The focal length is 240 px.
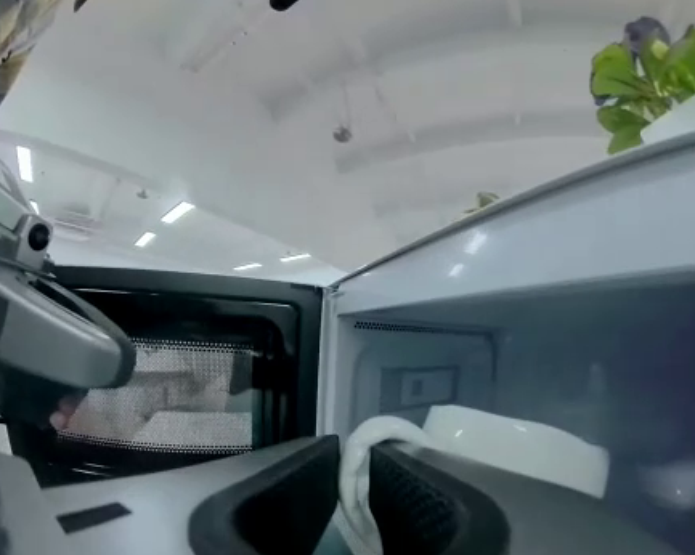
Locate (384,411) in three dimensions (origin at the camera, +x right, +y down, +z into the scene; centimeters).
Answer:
(4.2, 15.4, 24.9)

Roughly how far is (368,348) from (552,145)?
159.59 inches

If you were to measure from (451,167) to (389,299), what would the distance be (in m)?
3.962

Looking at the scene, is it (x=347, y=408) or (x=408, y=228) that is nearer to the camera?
(x=347, y=408)

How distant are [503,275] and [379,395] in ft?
0.697

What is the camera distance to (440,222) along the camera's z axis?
446.4 cm

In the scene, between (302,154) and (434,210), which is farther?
(434,210)

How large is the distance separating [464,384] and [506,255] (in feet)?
0.994

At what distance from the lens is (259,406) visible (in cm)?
20.6

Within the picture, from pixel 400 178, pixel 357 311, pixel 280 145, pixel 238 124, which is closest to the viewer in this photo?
pixel 357 311

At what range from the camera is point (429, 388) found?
0.288 meters

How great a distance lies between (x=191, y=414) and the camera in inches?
7.39

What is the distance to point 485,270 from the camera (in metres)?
0.088

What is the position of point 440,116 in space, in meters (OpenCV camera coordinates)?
(1.091, -2.007, 2.669)

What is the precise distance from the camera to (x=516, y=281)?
0.076 metres

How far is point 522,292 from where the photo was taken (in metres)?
0.075

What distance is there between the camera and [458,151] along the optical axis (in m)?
3.132

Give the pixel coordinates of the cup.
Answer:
[519,451]
